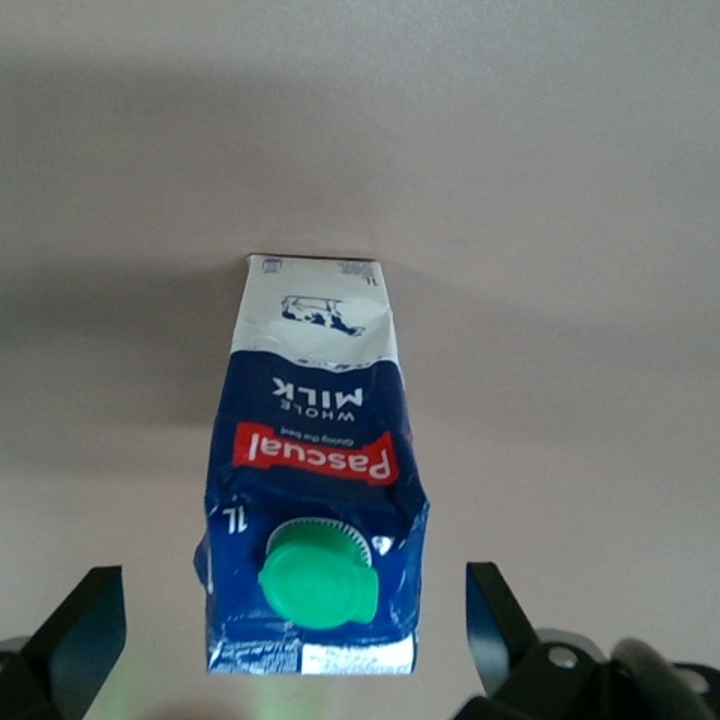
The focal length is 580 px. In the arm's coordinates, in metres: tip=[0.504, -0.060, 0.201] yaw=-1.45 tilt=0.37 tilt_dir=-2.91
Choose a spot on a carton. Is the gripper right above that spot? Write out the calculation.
Carton: pixel (311, 480)
Where the gripper would land: (295, 573)
Offset right in the image: about 0.006 m
Offset up in the image: about 0.014 m
Image right, in the arm's axes = (cos(yaw), sin(yaw)) = (cos(-1.45), sin(-1.45)) = (0.121, -0.993)
Image up, in the arm's axes = (-sin(yaw), cos(yaw)) = (0.993, 0.121)
Move = offset right * image right + offset up * image up = 0.006 * (0.121, -0.993) + 0.014 * (0.993, 0.121) = (0.015, -0.004) m
Goal = tip + move = (0.504, -0.060) + (0.015, -0.004) = (0.519, -0.064) m
Distance to move = sqrt(0.015^2 + (-0.004)^2) = 0.016 m
Lined up (within 0.02 m)? 0.016 < 0.02, so yes
